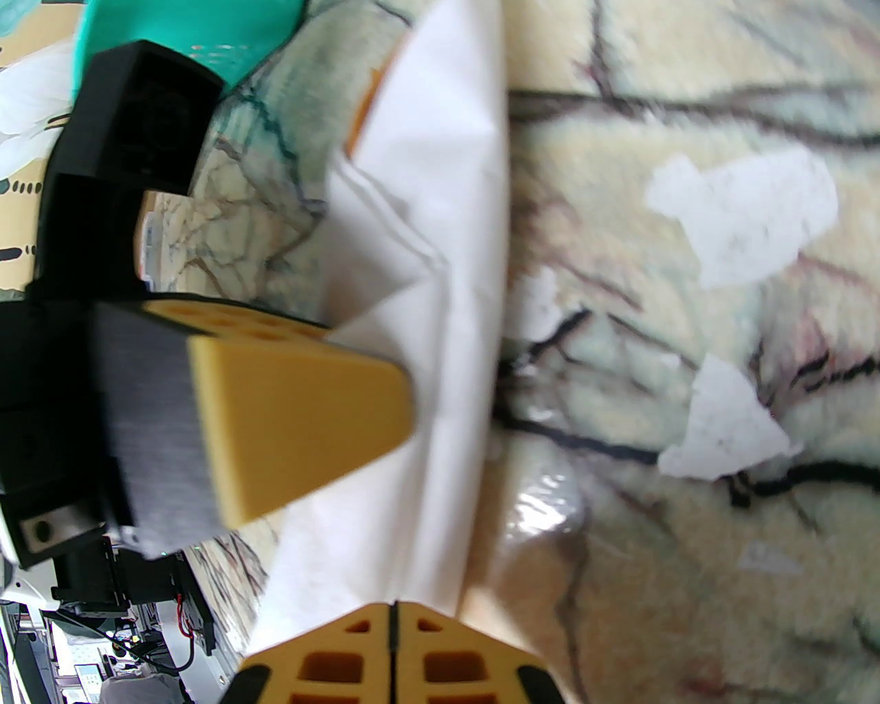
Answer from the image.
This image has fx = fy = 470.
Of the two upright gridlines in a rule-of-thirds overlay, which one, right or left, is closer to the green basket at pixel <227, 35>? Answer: left
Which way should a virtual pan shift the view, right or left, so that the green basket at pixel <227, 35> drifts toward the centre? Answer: left
